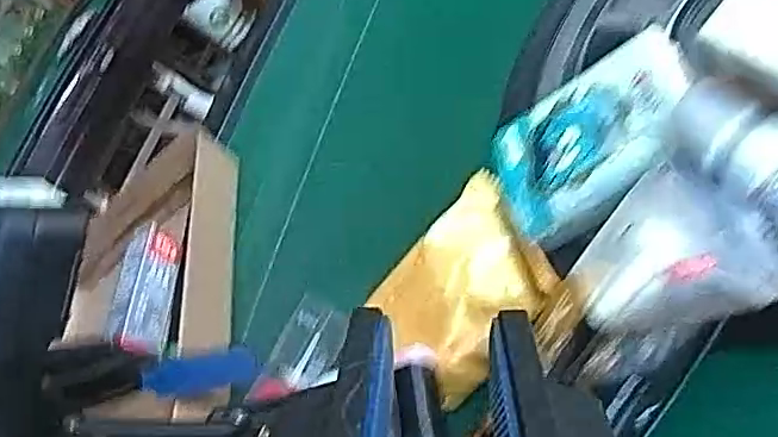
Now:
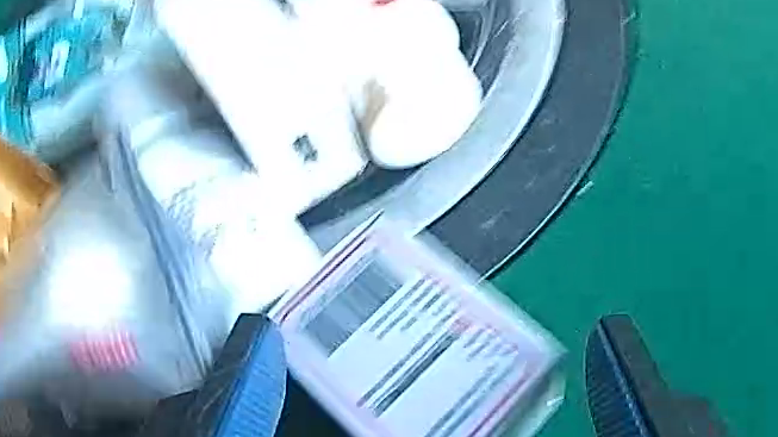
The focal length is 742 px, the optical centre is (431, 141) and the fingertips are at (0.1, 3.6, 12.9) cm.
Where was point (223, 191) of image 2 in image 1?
out of view
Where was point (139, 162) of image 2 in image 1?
[734, 157]
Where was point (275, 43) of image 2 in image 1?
out of view
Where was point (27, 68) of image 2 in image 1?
[540, 154]
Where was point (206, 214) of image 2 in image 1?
out of view
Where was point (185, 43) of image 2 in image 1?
[741, 46]
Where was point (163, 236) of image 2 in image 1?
[773, 205]
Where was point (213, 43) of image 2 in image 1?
[769, 37]
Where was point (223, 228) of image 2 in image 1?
out of view
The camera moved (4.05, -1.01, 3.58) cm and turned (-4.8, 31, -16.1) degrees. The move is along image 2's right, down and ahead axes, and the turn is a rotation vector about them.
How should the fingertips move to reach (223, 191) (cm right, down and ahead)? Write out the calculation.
Same point in image 1: out of view, so can't triangulate
Estimated depth ~ 14.8 cm
Right of the camera ~ -4.3 cm
Down from the camera ~ 1.0 cm
Offset = (right, down, depth) - fingertips = (-4.3, 1.0, 14.8) - (0.1, 3.6, 12.9) = (-4.4, -2.6, 1.9) cm
Between the fingers? no
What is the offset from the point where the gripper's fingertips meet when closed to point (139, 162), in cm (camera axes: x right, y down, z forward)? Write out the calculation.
Same point in image 1: (734, 157)
Lens distortion: too large to triangulate
Estimated depth ~ 15.7 cm
Right of the camera ~ -6.5 cm
Down from the camera ~ 0.5 cm
Offset = (right, down, depth) - fingertips = (-6.5, 0.5, 15.7) - (0.1, 3.6, 12.9) = (-6.6, -3.1, 2.8) cm
Between the fingers? no
